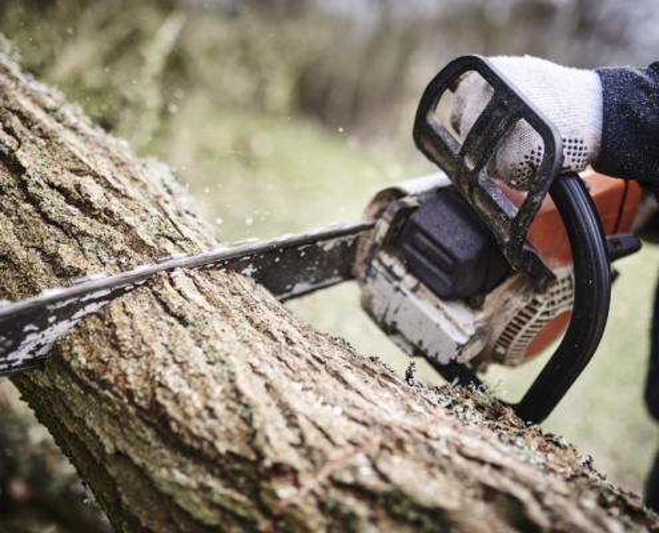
The distance between the lens and the white work glove located at 553,100 is 17.8 inches.
The distance between the lens and the chainsaw engine housing located at 467,275 is 19.9 inches.
The distance between the lens and the spot at 4,148 is 20.1 inches.
The distance between the lens and the spot at 430,439 is 13.7 inches.
The distance between the lens and the spot at 199,335 is 15.6 inches.
The distance between the lens and the spot at 53,235 is 18.0 inches.
Measured in 3D, the distance from the white work glove located at 553,100 to the chainsaw engine housing located at 467,275 is 6.1 inches.
